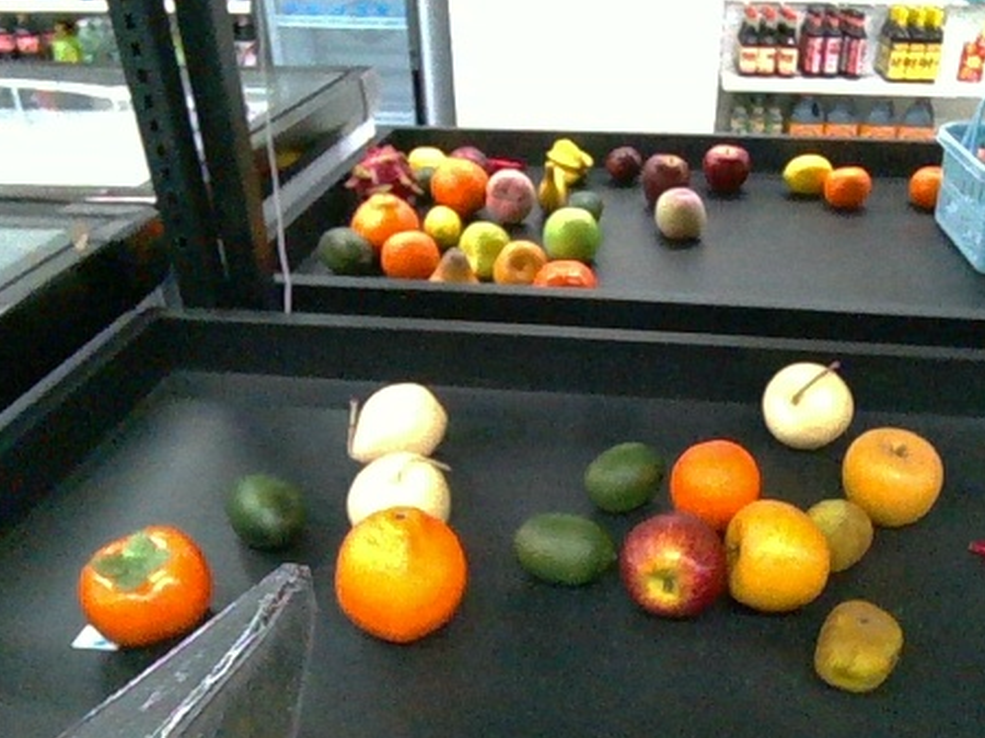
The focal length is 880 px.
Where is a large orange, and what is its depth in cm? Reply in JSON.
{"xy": [399, 579], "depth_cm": 63.2}
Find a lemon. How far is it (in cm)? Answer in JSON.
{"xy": [806, 174], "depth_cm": 176.9}
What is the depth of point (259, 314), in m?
1.023
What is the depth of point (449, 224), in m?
1.447
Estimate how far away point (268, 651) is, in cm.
8.7
